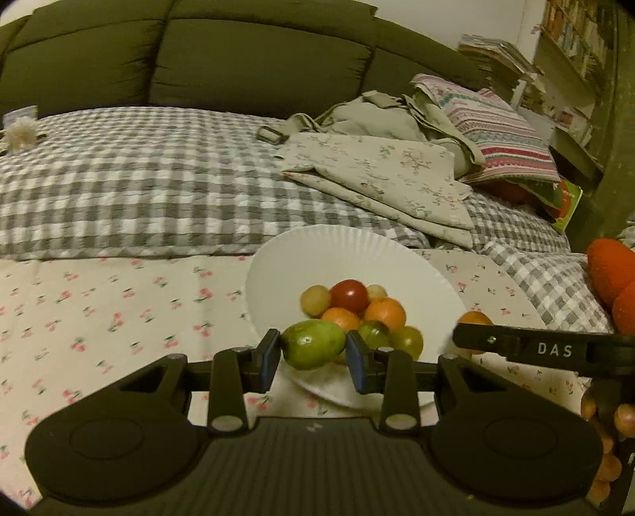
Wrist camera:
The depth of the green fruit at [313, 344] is 5.7 in.
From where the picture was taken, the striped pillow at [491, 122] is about 20.2 in away.
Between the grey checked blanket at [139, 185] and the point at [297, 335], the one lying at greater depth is the grey checked blanket at [139, 185].
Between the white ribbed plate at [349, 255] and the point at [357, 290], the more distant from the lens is the white ribbed plate at [349, 255].
